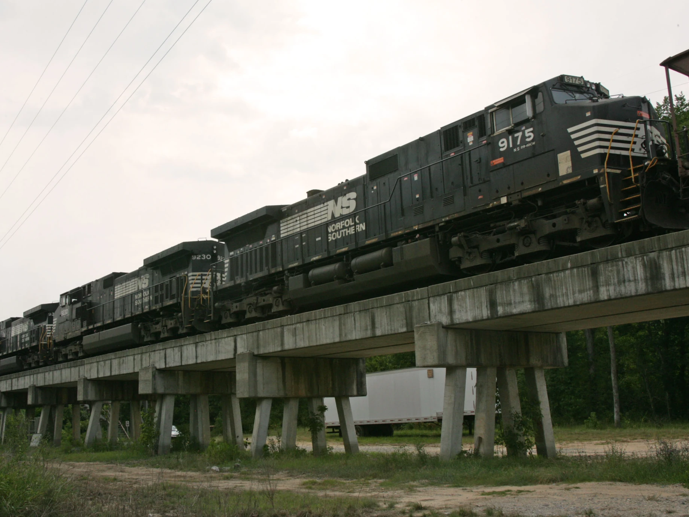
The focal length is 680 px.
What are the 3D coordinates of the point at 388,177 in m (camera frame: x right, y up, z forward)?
(1.15, 2.10, 17.64)

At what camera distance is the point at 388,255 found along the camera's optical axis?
1663 cm

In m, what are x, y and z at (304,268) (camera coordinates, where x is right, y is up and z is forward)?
(-1.20, -0.29, 20.17)

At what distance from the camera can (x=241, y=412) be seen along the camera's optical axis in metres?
63.2

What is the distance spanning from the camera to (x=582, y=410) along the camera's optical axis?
4121cm

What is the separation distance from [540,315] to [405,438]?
78.2 feet

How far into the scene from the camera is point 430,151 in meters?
16.4

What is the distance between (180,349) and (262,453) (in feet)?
16.5

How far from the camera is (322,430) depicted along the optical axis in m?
20.5

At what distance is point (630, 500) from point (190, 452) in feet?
60.6

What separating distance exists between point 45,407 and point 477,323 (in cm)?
3260

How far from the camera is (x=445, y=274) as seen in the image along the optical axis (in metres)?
15.4

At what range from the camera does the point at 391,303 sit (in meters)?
15.1

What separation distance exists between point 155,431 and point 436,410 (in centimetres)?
1486

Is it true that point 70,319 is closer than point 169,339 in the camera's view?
No

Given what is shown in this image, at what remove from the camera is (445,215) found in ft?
50.0

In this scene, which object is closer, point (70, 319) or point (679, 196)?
point (679, 196)

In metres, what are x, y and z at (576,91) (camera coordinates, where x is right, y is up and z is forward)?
(4.66, 3.35, 13.53)

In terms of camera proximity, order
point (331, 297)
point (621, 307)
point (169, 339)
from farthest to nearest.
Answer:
1. point (169, 339)
2. point (331, 297)
3. point (621, 307)

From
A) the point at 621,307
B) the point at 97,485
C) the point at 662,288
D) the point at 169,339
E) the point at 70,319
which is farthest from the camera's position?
the point at 70,319

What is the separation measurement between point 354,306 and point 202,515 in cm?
672

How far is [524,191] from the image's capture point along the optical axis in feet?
44.0

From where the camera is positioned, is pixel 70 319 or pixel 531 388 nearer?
pixel 531 388
